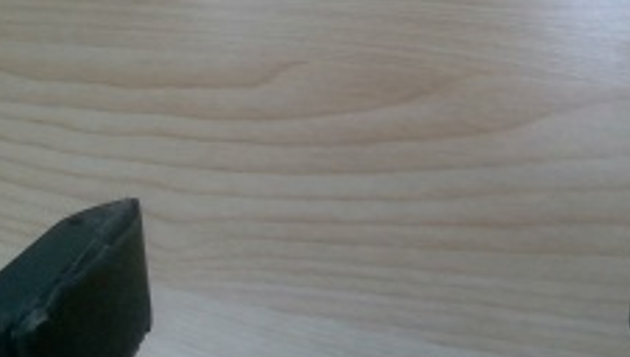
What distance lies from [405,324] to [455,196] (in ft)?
0.122

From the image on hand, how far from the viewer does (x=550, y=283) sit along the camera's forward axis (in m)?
0.132

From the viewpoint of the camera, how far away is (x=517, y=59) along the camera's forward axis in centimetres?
17.8

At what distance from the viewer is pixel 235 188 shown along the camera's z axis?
0.169m

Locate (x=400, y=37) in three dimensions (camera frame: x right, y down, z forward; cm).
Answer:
(2.8, -4.5, 19.6)

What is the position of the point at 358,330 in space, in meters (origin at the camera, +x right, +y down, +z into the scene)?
(0.010, 0.034, 0.134)

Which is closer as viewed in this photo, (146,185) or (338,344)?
(338,344)

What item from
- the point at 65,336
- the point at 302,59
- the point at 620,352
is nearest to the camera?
the point at 65,336

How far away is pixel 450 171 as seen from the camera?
157 millimetres

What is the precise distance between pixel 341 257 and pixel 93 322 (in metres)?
0.077

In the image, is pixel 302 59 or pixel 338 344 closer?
pixel 338 344

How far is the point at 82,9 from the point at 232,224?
0.135 m

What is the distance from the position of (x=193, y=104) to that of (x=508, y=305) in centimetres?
11.5

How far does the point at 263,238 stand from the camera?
0.156 metres

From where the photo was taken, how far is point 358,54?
0.639 ft

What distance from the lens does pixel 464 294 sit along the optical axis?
0.135 metres

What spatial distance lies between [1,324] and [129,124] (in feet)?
0.451

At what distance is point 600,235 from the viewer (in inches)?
5.38

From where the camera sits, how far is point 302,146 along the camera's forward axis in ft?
0.569

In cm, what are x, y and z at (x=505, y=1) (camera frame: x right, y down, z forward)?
(6.3, -5.8, 19.7)

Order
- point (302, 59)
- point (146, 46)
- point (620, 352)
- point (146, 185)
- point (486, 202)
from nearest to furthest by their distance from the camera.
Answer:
point (620, 352) → point (486, 202) → point (146, 185) → point (302, 59) → point (146, 46)

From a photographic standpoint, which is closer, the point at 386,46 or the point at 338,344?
the point at 338,344

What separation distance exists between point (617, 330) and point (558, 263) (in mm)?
19
